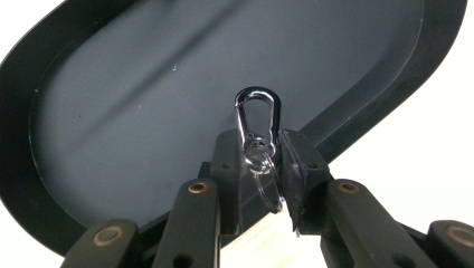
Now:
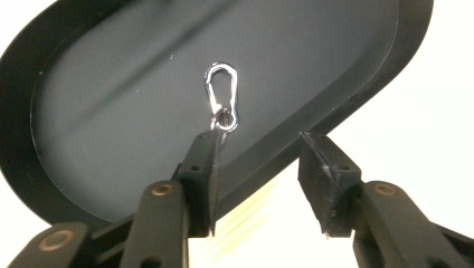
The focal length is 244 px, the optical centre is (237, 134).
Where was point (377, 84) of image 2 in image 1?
[398, 92]
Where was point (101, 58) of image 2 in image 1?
[99, 72]
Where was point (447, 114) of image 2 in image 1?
[473, 119]
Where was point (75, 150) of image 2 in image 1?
[78, 170]
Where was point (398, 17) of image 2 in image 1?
[423, 14]
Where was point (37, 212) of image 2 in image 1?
[43, 242]
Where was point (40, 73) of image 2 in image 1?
[36, 90]
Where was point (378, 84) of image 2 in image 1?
[399, 93]
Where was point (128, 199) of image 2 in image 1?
[135, 218]
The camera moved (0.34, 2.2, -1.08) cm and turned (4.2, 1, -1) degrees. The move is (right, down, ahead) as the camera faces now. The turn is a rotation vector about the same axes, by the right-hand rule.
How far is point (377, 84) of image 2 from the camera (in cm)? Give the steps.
In image 1: (398, 92)
Lens distortion: small
Without the rotation = (398, 92) rotated by (-4.2, -1, 1) degrees = (391, 113)
Shift in y = 113 - 84 = 29 px
Pixels from centre = 113 - 134 = -21 px
Depth = (focal length × move down - pixels from centre × move ahead) / shift = (244 × 2.2 - (-21) × (-1.08)) / 29 = (536.8 - 22.68) / 29 = 514.12 / 29 = 17.7 cm
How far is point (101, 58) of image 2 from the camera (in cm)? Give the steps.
In image 1: (99, 72)
Lens distortion: small
Without the rotation = (99, 72) rotated by (-4.2, -1, 1) degrees = (97, 88)
Shift in y = 88 - 58 = 30 px
Pixels from centre = 88 - 134 = -46 px
Depth = (focal length × move down - pixels from centre × move ahead) / shift = (244 × 2.2 - (-46) × (-1.08)) / 30 = (536.8 - 49.68) / 30 = 487.12 / 30 = 16.2 cm
